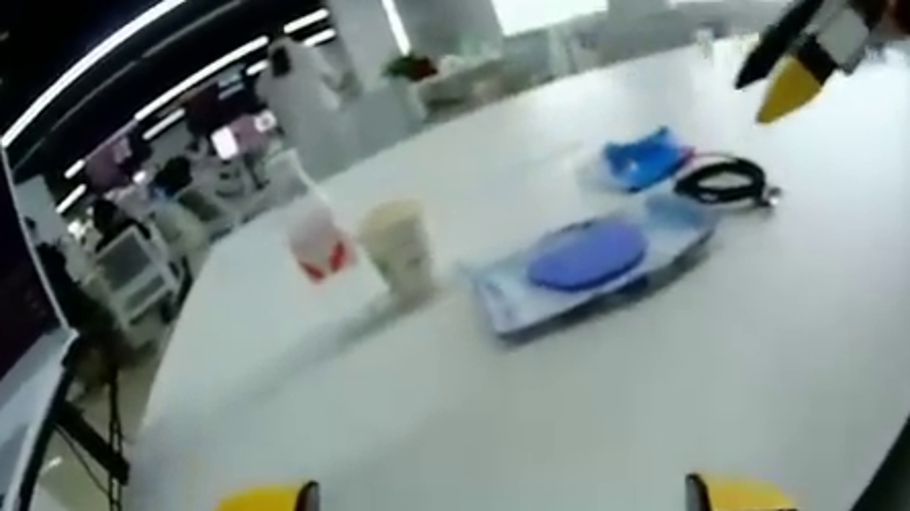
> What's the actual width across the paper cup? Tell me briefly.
Side to side, the width of the paper cup is about 5.5cm.
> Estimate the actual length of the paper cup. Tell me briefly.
In real life, the paper cup is about 10.0cm long.
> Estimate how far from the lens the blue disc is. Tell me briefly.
Relative to the camera, the blue disc sits at a depth of 36.2cm.
